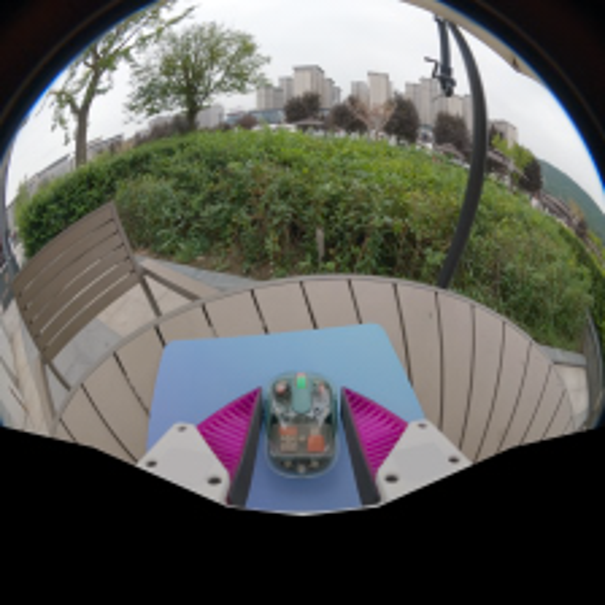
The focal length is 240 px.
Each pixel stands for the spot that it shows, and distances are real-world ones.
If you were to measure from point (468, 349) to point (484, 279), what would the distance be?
5.041ft

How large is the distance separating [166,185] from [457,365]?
2.220 metres

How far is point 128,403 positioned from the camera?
178mm

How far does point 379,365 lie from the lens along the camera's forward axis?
0.233 metres

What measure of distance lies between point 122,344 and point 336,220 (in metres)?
1.339

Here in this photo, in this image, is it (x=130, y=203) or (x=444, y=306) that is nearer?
(x=444, y=306)

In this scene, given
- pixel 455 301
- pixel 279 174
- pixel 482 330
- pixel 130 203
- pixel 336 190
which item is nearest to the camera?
pixel 482 330

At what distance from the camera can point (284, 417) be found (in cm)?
15.8

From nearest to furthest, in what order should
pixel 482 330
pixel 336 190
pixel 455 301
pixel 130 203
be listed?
pixel 482 330, pixel 455 301, pixel 336 190, pixel 130 203

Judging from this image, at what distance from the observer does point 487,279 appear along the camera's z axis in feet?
4.282

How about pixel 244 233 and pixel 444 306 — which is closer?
pixel 444 306

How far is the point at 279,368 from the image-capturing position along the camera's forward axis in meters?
0.228

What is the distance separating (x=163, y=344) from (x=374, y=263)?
1305mm

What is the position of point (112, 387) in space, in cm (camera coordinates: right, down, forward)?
(-21.9, 9.8, 18.7)

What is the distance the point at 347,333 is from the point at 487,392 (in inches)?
7.64

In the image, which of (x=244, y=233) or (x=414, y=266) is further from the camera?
(x=244, y=233)

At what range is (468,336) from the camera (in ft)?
0.866

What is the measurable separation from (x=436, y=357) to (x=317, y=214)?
1.347 metres

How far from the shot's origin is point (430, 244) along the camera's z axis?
1231 mm

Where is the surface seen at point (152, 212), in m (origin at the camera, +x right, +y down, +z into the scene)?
(-1.323, -0.790, 1.659)

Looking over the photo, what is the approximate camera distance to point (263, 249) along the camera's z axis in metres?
1.623

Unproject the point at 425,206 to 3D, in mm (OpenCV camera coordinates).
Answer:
(698, -542, 1139)

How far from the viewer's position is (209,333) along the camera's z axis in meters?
0.262
